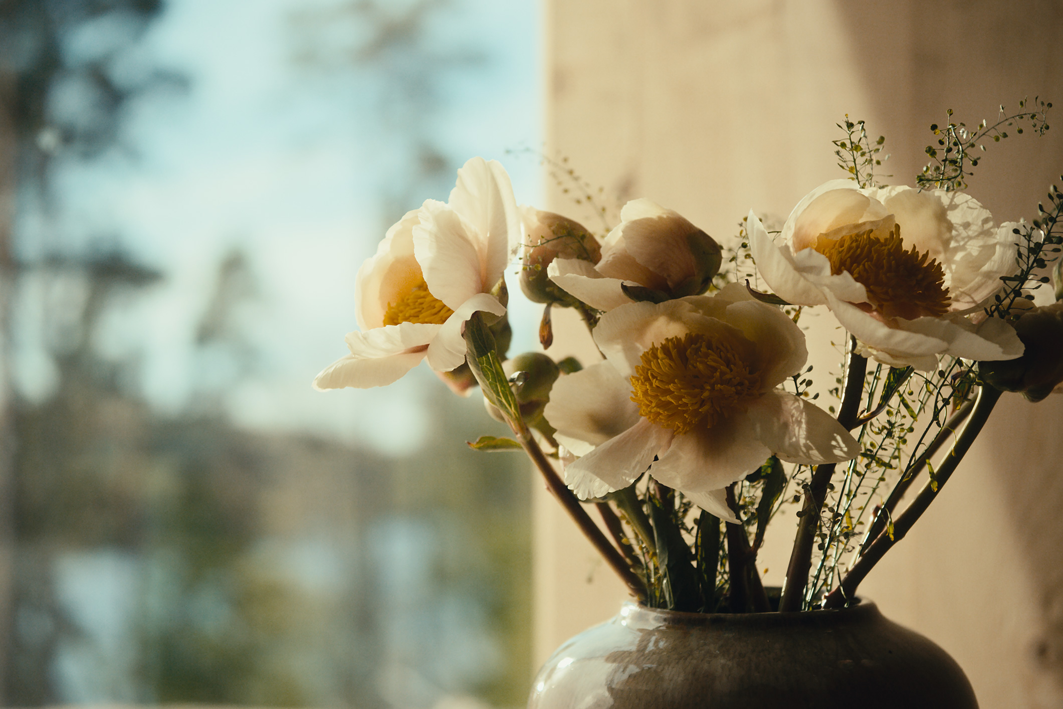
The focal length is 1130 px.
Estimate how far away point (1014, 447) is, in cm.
67.8
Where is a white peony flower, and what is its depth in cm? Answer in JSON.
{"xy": [691, 399], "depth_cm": 44.8}
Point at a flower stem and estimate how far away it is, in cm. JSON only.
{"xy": [820, 490], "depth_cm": 47.4}
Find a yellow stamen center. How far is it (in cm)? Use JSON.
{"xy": [692, 382], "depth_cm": 45.1}
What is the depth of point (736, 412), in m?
0.455
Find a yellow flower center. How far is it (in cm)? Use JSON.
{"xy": [890, 273], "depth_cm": 44.4}
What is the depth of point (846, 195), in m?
0.458
